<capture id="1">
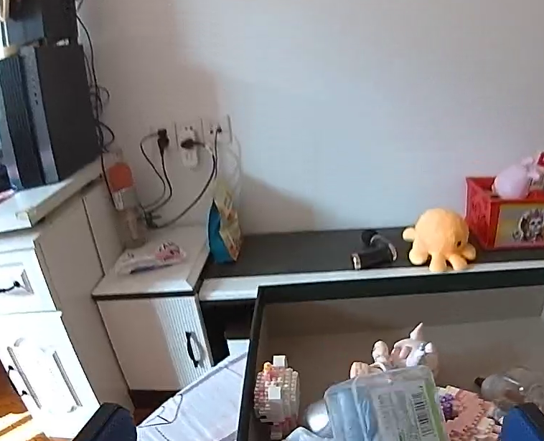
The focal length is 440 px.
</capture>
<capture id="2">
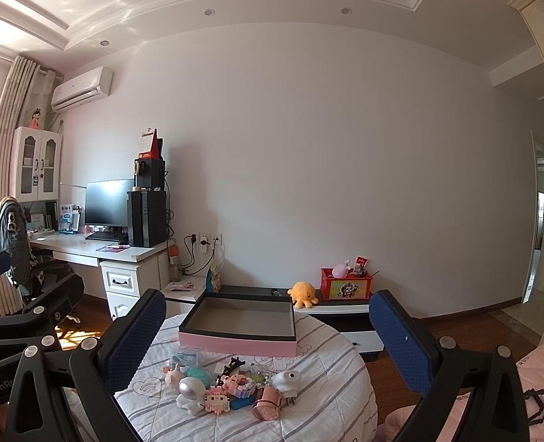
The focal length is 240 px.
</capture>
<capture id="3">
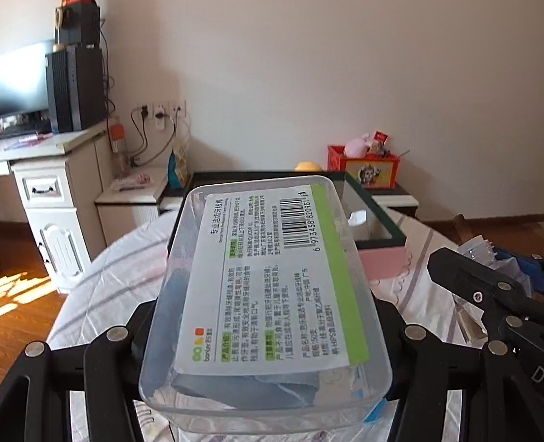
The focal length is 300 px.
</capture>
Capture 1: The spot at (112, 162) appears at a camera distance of 1.28 metres.
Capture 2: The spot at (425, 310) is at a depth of 1.72 metres.
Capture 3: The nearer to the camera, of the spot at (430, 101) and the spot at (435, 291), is the spot at (435, 291).
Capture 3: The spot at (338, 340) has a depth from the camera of 0.07 metres.
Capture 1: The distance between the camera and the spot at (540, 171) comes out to 1.21 metres.
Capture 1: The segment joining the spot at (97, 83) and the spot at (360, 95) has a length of 0.81 metres.
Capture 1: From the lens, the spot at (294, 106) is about 1.28 metres away.
